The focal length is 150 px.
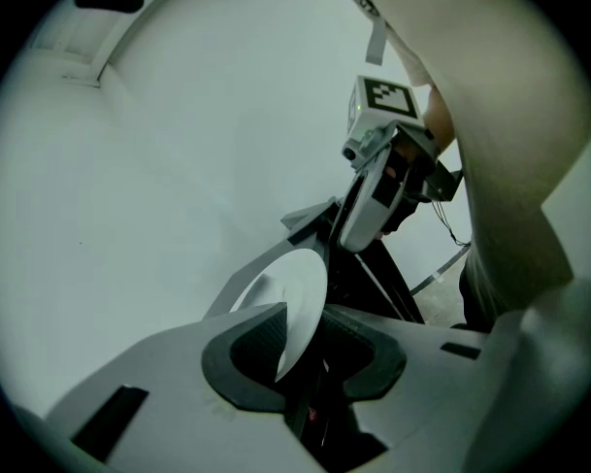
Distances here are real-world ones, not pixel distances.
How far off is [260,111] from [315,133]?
0.235m

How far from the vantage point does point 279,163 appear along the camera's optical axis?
0.535 meters

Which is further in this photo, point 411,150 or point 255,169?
point 255,169

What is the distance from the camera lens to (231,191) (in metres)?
0.565

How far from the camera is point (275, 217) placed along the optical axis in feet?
1.996

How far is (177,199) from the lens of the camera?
1.715 ft

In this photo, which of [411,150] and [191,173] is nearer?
[411,150]

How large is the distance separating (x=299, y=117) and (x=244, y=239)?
55.8cm

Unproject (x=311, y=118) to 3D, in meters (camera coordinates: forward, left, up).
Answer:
(0.472, -0.062, 0.458)

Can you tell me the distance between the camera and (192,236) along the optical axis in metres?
0.521

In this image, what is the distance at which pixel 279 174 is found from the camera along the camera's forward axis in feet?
1.800

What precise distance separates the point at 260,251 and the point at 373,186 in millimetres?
598

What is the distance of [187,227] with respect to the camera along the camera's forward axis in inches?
20.37

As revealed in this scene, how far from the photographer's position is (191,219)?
54.8cm

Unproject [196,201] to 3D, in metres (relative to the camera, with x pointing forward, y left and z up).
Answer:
(0.562, 0.432, 0.152)

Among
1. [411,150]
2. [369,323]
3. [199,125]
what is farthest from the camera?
[199,125]

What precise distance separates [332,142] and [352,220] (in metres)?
0.525

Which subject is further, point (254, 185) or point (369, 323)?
point (254, 185)

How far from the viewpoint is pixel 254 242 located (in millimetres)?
645

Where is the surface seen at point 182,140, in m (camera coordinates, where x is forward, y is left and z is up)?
(0.469, 0.482, 0.409)

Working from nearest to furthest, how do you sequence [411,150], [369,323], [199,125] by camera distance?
[369,323]
[411,150]
[199,125]

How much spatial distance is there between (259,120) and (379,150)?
554mm

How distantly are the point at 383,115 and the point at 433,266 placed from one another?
114.0cm
